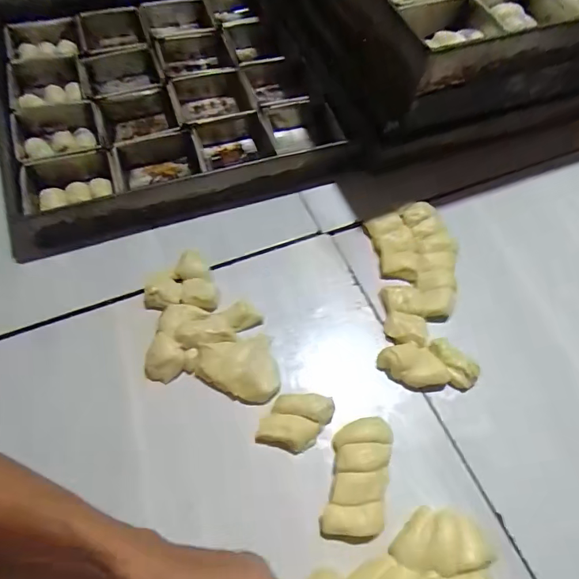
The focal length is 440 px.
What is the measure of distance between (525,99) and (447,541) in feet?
1.82

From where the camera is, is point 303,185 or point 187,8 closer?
point 303,185

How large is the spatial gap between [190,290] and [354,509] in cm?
29.9

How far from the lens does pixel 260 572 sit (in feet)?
0.99

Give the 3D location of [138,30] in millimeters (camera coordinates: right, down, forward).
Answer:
(-249, -426, 759)

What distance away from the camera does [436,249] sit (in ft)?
1.86

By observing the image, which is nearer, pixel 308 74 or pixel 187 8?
pixel 308 74

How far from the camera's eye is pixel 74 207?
1.723 ft

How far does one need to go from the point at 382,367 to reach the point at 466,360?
0.09 metres

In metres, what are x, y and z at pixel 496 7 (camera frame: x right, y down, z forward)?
(0.261, -0.355, 0.581)

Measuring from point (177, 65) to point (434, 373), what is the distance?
0.62 metres

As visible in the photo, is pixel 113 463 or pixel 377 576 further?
pixel 113 463

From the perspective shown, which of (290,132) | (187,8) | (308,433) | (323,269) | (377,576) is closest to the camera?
(377,576)

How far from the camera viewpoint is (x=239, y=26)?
77.7 cm

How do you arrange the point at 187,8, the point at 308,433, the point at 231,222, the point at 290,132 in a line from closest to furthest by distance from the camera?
the point at 308,433 → the point at 231,222 → the point at 290,132 → the point at 187,8

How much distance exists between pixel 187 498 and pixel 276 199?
1.616 feet

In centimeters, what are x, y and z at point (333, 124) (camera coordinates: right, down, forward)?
(6.6, -24.8, 68.5)

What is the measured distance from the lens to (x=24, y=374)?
0.66 meters

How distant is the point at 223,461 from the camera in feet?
2.33

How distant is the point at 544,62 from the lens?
54.4 centimetres

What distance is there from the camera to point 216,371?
1.537ft

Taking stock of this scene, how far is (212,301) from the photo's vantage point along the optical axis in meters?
0.52

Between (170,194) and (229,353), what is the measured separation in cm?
22.3
